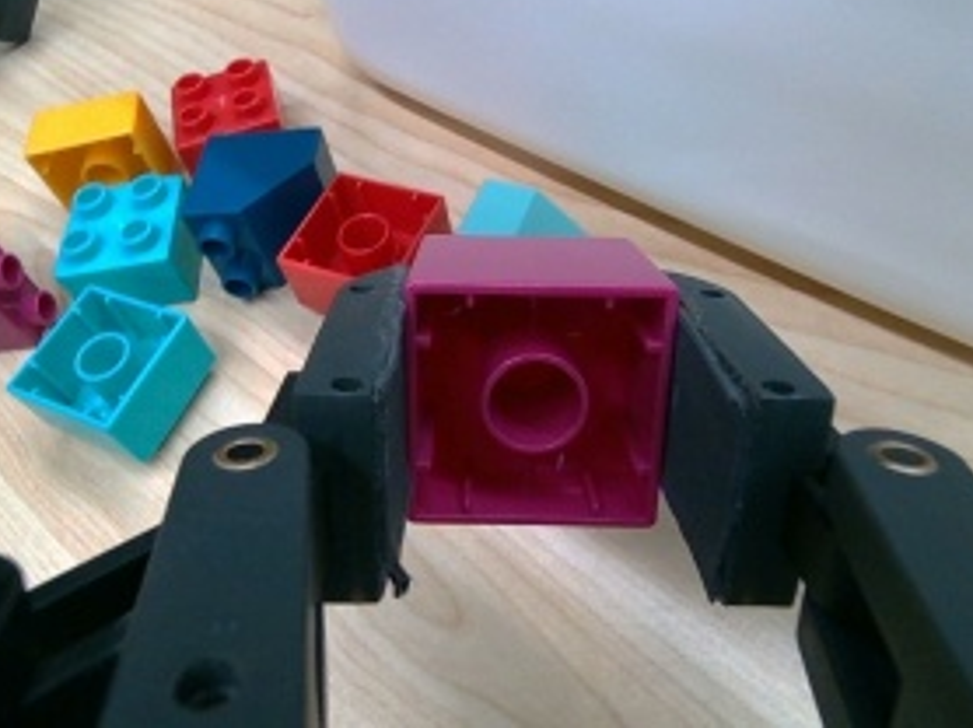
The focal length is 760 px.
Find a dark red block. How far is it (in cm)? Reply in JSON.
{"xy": [369, 222], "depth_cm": 19.0}
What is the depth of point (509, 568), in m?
0.156
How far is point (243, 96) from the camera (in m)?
0.226
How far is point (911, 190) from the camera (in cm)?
14.1
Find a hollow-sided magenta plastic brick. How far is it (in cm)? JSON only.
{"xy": [537, 313], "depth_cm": 9.5}
